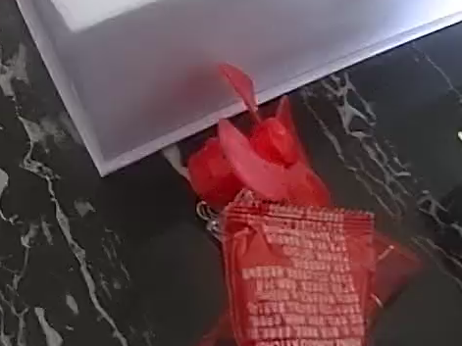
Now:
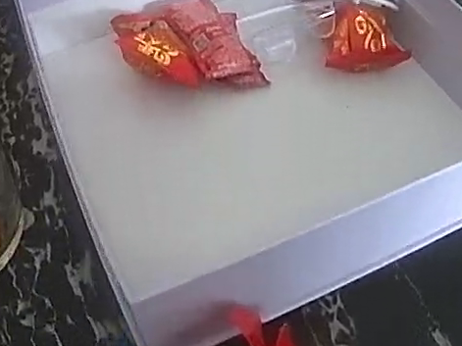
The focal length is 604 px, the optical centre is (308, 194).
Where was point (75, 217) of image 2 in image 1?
[8, 11]
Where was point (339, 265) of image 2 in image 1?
[346, 33]
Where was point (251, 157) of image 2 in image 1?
out of view
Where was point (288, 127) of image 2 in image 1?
out of view
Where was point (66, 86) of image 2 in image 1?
out of view
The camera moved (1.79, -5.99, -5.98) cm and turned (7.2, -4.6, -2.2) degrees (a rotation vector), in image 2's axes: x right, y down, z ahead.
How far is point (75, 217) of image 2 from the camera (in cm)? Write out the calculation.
Match in image 1: (8, 11)
Lens distortion: too large to triangulate
Depth by eye ≈ 28.3 cm
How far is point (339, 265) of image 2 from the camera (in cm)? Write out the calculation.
Match in image 1: (346, 33)
Lens distortion: too large to triangulate
Depth by eye ≈ 25.7 cm
